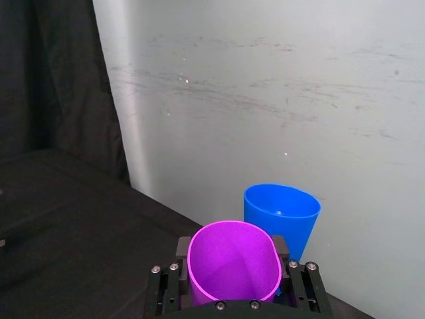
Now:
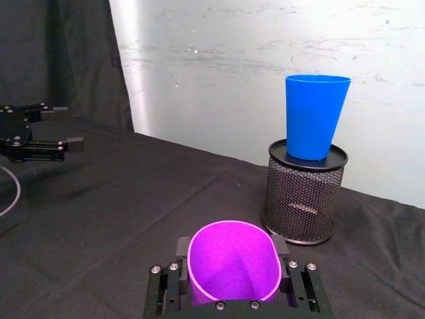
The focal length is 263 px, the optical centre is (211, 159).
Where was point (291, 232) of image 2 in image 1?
out of view
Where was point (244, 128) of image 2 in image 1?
[236, 166]
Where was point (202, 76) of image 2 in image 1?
[193, 108]
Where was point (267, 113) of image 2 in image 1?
[260, 155]
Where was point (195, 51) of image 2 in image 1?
[186, 81]
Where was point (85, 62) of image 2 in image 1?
[72, 89]
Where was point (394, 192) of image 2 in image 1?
[398, 258]
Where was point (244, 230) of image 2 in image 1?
moved
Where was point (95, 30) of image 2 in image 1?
[82, 56]
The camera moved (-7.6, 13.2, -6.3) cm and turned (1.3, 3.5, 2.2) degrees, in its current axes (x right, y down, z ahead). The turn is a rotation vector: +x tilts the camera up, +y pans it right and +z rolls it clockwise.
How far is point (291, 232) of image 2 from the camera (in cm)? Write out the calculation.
Match in image 1: out of view, so can't triangulate
Depth ~ 29.5 cm
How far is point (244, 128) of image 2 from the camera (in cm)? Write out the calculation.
Match in image 1: (236, 166)
Lens distortion: small
Corrected for the turn = (236, 166) rotated by (-1.3, -3.5, -2.2) degrees = (220, 171)
Shift in y = 171 - 128 = 43 px
Pixels from centre = 171 - 159 = 12 px
Depth = (focal length * move down - pixels from centre * move ahead) / shift = (263 * 13.2 - 12 * (-6.3)) / 43 = (3471.6 - (-75.6)) / 43 = 3547.2 / 43 = 82.5 cm
